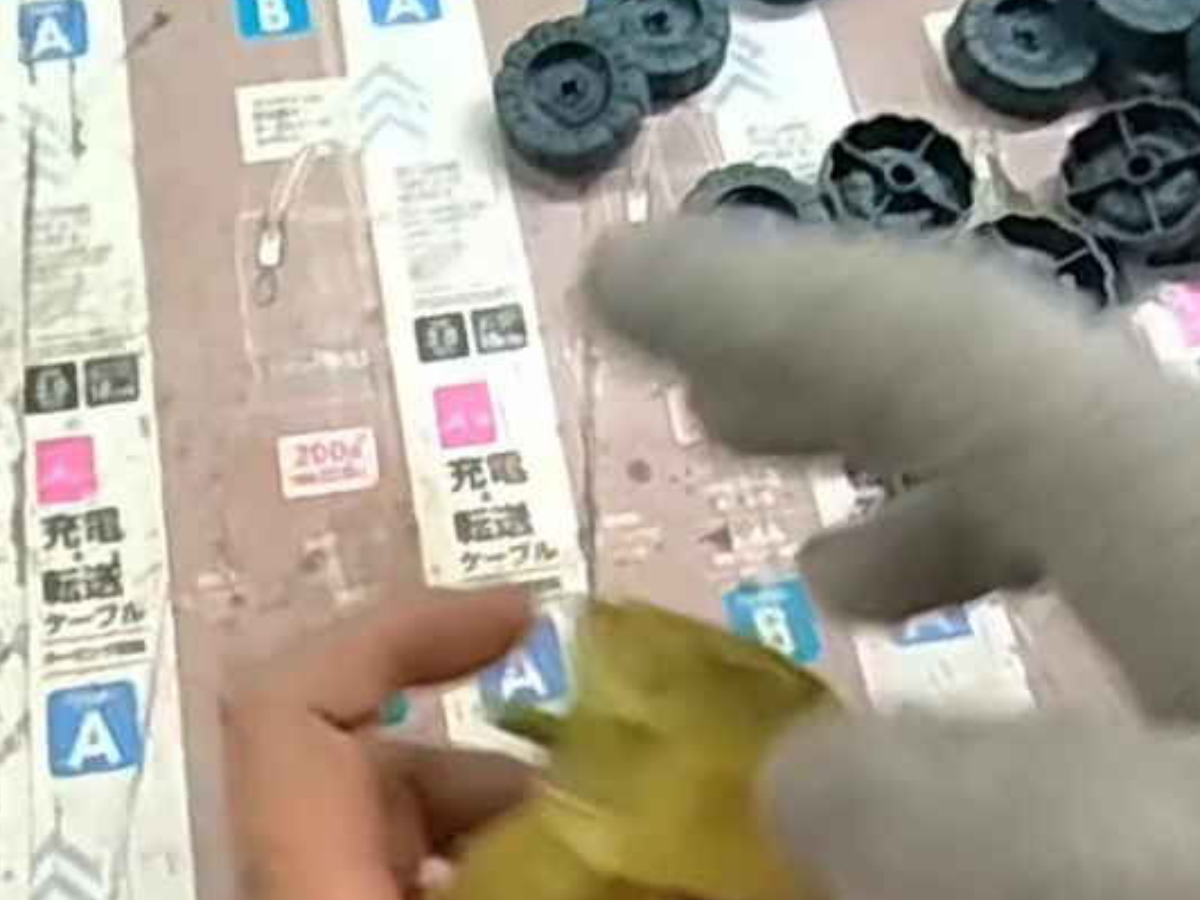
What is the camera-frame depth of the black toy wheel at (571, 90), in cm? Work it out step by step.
Edge pixels: (571, 16), (571, 183)
Actual size across the line of sight ≈ 4.4 cm
Apparent size = 183 − 16 = 167 px
Focal length ≈ 1610 px
Distance = focal length × actual size / apparent size = 1610 × 4.4 / 167 = 42.4 cm
